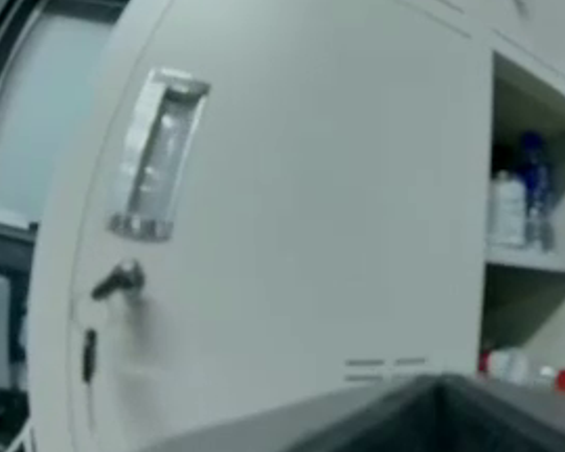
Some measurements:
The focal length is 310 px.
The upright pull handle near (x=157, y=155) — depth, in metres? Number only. 0.209
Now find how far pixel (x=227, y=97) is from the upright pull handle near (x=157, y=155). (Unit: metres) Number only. 0.058
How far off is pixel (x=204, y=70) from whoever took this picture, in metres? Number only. 0.219
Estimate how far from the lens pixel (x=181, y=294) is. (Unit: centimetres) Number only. 20.2
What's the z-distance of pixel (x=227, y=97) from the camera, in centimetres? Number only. 21.8
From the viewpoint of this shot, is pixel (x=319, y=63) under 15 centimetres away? No
